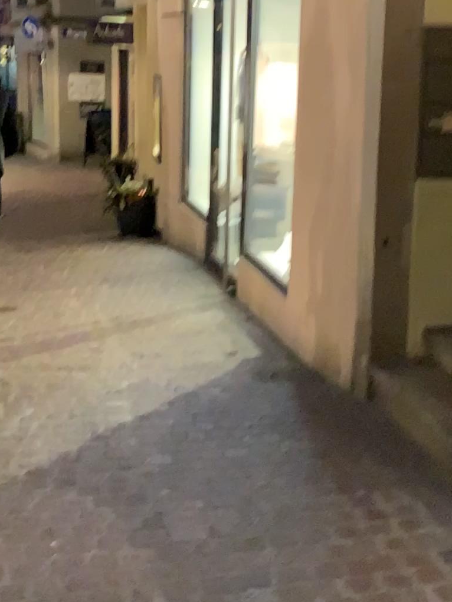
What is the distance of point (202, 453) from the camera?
3604 millimetres

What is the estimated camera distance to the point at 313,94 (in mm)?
4693

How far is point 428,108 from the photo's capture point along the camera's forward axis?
4.03 metres

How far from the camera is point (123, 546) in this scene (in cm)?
290

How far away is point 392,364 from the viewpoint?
4.35 meters

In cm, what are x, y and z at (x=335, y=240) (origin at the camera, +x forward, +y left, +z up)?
(452, -53, 29)

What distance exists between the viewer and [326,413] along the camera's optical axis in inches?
160

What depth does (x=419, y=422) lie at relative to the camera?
12.2 feet

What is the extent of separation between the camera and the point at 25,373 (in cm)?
463

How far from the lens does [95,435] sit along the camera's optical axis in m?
3.81
